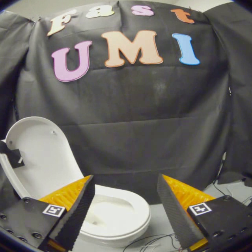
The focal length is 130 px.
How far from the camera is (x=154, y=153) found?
78.9cm

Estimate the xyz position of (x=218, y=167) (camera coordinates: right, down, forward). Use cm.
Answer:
(76.0, 38.5, 81.1)

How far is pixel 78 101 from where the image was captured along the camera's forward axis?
2.454 ft

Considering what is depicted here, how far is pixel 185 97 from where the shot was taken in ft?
2.44

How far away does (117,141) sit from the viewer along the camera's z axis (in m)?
0.78

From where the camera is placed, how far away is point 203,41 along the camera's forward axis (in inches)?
25.01

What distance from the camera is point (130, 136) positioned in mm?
780

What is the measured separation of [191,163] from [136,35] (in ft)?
3.37

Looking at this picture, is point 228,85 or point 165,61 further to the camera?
point 228,85

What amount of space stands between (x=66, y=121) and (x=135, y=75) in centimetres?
53.1

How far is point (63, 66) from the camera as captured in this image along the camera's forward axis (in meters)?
0.69

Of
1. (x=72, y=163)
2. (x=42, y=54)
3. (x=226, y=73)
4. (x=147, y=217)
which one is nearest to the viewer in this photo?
(x=147, y=217)

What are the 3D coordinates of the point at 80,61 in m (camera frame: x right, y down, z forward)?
(-0.285, -0.454, 0.675)

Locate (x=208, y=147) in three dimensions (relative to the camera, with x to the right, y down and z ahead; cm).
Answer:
(58.1, 17.0, 76.4)

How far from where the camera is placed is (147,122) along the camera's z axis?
774 millimetres

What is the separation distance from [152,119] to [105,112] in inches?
11.08

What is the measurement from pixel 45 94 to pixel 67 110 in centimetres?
22.1

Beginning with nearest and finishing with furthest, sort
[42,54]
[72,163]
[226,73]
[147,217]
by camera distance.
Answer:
[147,217] < [72,163] < [42,54] < [226,73]

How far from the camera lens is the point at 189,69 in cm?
69.4

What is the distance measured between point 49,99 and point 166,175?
38.29 inches

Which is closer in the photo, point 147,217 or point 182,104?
point 147,217

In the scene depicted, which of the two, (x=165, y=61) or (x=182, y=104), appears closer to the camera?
(x=165, y=61)

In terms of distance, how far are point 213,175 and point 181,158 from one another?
0.40 m
